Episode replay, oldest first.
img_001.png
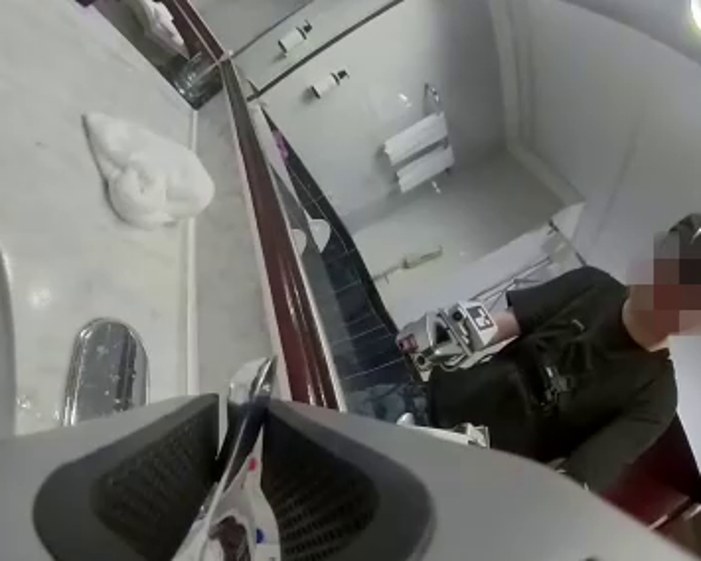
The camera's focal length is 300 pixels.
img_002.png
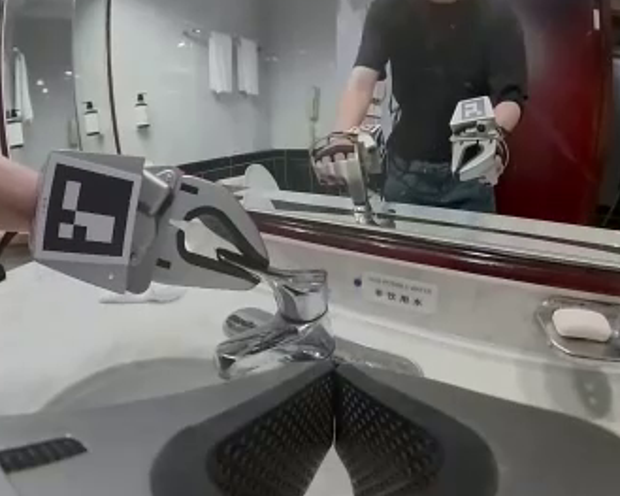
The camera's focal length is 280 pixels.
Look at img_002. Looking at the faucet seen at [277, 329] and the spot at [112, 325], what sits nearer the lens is the faucet seen at [277, 329].
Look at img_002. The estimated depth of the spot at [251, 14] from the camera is 152.4cm.
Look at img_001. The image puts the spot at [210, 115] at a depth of 53.2cm.
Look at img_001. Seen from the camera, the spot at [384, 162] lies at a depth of 161.4cm.
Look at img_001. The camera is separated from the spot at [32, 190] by 13.7cm.
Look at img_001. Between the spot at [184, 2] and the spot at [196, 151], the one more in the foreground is the spot at [196, 151].
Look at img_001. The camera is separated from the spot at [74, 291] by 15.7cm.
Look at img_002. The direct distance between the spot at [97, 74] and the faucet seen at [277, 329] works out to 147.5cm.
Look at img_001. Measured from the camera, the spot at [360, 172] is 162.0cm away.
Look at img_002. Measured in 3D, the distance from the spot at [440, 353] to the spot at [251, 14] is 214.0cm.
